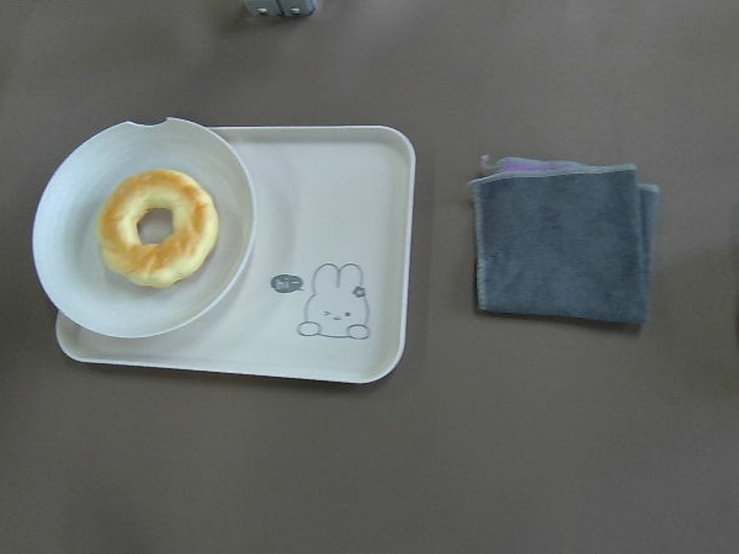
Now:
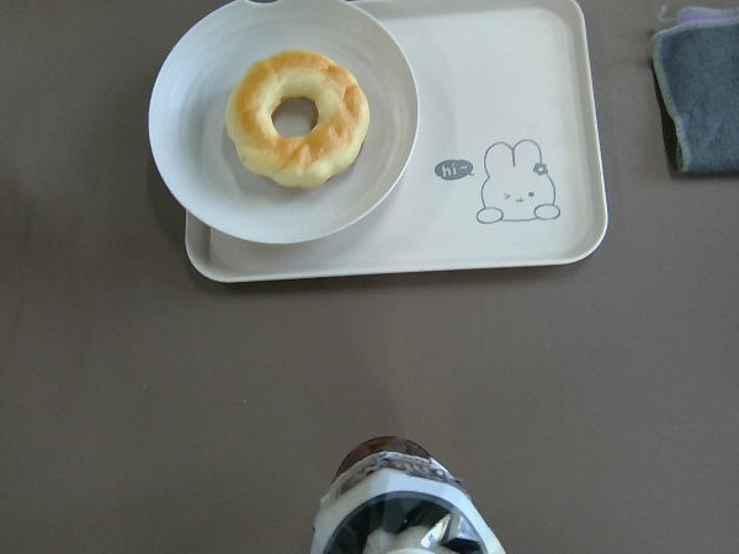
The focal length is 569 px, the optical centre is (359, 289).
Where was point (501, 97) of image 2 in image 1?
[338, 223]
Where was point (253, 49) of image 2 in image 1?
[138, 161]
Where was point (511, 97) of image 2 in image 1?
[346, 224]
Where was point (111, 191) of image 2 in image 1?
[14, 269]
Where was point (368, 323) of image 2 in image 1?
[192, 412]
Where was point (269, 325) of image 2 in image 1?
[112, 403]
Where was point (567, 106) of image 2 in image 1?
[392, 237]
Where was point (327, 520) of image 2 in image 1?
out of view
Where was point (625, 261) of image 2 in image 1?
[416, 386]
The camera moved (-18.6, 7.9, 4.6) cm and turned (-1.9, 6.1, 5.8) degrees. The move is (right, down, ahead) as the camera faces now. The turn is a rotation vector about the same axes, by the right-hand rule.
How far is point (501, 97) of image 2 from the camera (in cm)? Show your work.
Same point in image 1: (338, 223)
Lens distortion: small
Corrected for the turn = (338, 223) rotated by (1.9, -6.1, -5.8) degrees = (269, 209)
Parallax in x = 269 − 501 = -232 px
Pixels from centre = 269 − 359 = -90 px
Depth = (focal length × move right − pixels from centre × move ahead) / parallax = (569 × (-18.6) − (-90) × 4.6) / (-232) = (-10583.4 − (-414)) / (-232) = -10169.4 / (-232) = 43.8 cm
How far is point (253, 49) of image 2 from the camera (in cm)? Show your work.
Same point in image 1: (138, 161)
Lens distortion: small
Corrected for the turn = (138, 161) rotated by (1.9, -6.1, -5.8) degrees = (49, 162)
Parallax in x = 49 − 253 = -204 px
Pixels from centre = 49 − 359 = -310 px
Depth = (focal length × move right − pixels from centre × move ahead) / parallax = (569 × (-18.6) − (-310) × 4.6) / (-204) = (-10583.4 − (-1426)) / (-204) = -9157.4 / (-204) = 44.9 cm
